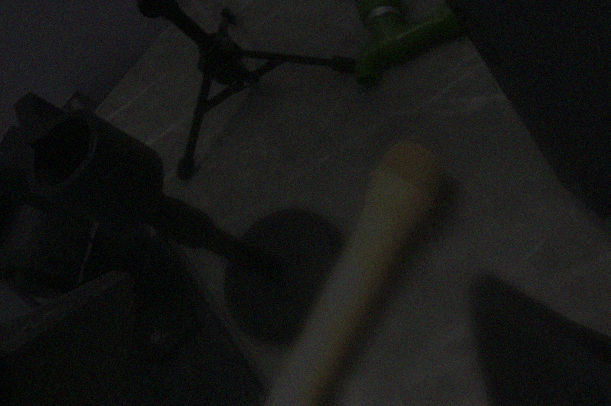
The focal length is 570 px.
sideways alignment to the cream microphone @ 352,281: 1.0 inches right
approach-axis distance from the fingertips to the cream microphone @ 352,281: 5.3 inches
